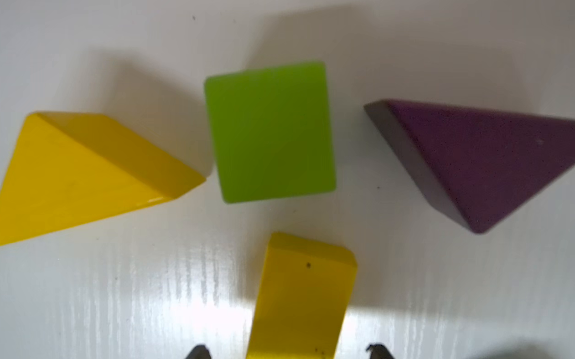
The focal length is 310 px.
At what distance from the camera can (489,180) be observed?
0.266 ft

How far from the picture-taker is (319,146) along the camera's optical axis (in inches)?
3.20

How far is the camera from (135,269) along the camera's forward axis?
0.385 ft

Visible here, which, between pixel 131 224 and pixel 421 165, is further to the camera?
pixel 131 224

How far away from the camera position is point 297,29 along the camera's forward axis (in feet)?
0.344

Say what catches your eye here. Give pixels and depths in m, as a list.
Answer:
- green cube (269, 131): 0.081 m
- plain yellow wedge (78, 179): 0.084 m

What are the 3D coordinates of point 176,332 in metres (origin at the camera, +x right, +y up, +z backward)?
(-0.045, -0.058, -0.121)

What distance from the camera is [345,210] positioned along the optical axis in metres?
0.114

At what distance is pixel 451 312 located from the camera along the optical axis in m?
0.120

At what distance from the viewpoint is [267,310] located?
0.100 m

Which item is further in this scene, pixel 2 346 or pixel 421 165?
pixel 2 346

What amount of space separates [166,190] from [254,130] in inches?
1.19

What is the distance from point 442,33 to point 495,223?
61 millimetres

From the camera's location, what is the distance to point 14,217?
86 millimetres

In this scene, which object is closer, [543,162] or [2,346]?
[543,162]

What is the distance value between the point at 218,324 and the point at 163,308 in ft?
0.075

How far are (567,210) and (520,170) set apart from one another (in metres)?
0.055

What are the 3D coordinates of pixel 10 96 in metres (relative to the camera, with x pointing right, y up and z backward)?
(-0.098, 0.027, -0.108)
